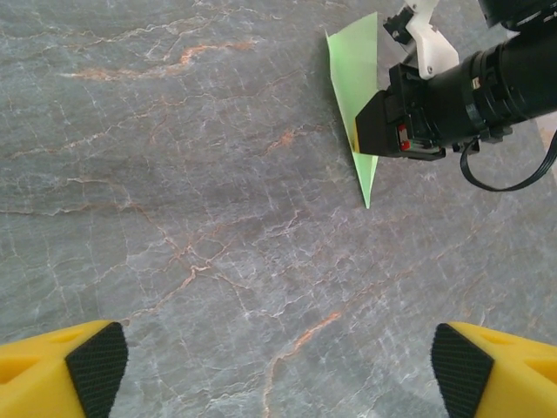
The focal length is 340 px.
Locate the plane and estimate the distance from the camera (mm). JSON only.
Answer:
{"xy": [352, 87], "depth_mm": 361}

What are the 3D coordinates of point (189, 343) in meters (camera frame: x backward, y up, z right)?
(-0.237, -0.093, -0.059)

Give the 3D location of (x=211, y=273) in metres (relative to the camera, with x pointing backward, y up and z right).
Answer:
(-0.257, -0.047, -0.047)

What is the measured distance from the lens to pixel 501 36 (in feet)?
2.158

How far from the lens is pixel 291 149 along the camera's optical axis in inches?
12.82

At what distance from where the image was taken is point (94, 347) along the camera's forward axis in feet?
0.263

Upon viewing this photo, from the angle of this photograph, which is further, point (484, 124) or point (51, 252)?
point (484, 124)

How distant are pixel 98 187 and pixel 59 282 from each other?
66mm

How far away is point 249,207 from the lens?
0.943 feet

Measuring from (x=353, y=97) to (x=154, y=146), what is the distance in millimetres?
213

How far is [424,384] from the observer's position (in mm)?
330

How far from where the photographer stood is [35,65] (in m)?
0.234

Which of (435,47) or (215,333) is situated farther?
(435,47)

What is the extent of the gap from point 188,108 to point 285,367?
0.223 metres

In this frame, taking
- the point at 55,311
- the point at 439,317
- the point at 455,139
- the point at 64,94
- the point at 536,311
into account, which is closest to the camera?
the point at 55,311

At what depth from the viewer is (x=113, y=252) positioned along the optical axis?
8.98 inches

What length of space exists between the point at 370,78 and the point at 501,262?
11.96 inches

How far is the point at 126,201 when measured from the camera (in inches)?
9.48
